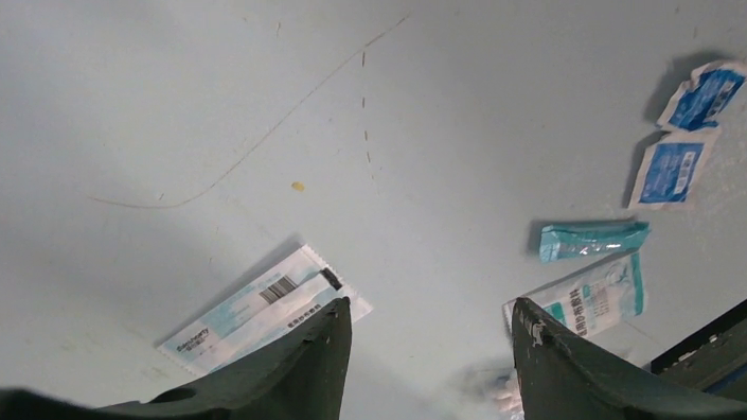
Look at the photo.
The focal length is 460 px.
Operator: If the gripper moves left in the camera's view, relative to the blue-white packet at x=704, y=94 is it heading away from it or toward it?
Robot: away from it
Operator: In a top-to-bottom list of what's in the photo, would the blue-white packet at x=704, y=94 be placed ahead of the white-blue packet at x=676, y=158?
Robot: yes
